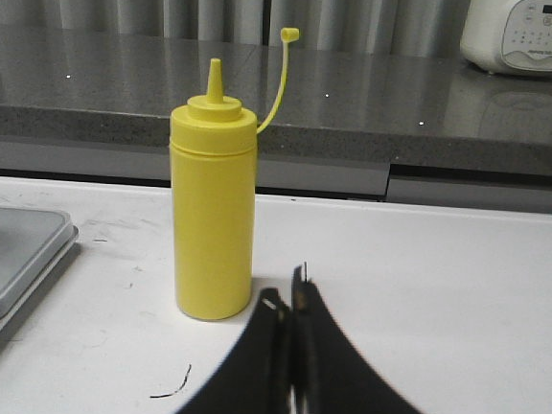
> Estimate the real-world distance between pixel 309,164 and pixel 237,35.
Options: 112.2 centimeters | 189.6 centimeters | 66.4 centimeters
66.4 centimeters
> From this vantage point, how far off is pixel 457,50?
Options: 26.1 centimeters | 54.6 centimeters | 114.2 centimeters
114.2 centimeters
> Depth of pixel 346,227 from the viewer?
Options: 53.6 centimeters | 15.0 centimeters | 28.3 centimeters | 101.5 centimeters
53.6 centimeters
> Depth comparison between pixel 309,164 and pixel 237,35: which is farther?
Options: pixel 309,164 | pixel 237,35
pixel 237,35
